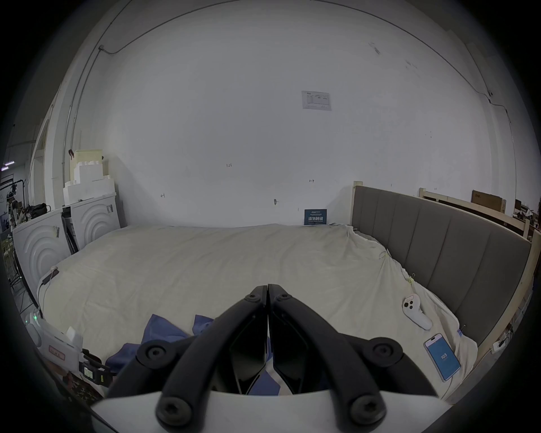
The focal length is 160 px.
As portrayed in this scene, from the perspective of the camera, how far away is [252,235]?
97.6 centimetres

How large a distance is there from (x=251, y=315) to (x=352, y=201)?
119.3 cm

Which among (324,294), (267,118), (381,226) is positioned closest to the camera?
(324,294)

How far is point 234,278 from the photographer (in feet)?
1.823

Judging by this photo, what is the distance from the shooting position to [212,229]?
1.109m

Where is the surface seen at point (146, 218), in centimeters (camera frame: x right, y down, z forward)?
(-120.6, 1.0, 124.8)

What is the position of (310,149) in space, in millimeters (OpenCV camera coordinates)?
(289, -490, 1077)

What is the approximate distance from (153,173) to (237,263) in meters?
1.177

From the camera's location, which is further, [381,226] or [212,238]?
[212,238]

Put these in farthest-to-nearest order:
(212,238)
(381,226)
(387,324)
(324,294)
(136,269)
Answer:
(212,238), (381,226), (136,269), (324,294), (387,324)

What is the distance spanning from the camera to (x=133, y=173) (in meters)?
1.146

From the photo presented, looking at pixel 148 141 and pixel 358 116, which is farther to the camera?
pixel 148 141

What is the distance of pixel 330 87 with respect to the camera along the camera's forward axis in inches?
36.73

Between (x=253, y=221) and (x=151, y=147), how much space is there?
3.778 ft

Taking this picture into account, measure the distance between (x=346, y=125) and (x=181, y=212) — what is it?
4.932 feet

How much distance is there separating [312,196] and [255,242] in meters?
0.571

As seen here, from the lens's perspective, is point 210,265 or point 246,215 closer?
point 210,265

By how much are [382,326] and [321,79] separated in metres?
1.513

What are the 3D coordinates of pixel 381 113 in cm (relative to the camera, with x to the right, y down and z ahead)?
(93.5, -87.8, 95.3)

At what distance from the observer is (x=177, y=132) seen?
1054 mm

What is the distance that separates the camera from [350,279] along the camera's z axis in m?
0.501

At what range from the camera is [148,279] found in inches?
19.14

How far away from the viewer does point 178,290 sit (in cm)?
46.4
